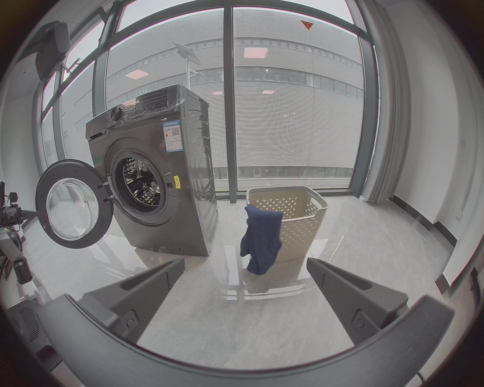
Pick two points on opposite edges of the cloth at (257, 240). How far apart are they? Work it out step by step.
Physical span ≈ 17.0 cm
Edge pixels: (242, 238), (281, 243)
Span in pixels = sqrt((281 - 242)^2 + (243 - 238)^2) = 39 px
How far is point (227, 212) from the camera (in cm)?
113.6
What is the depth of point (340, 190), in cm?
137.1
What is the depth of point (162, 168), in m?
0.467
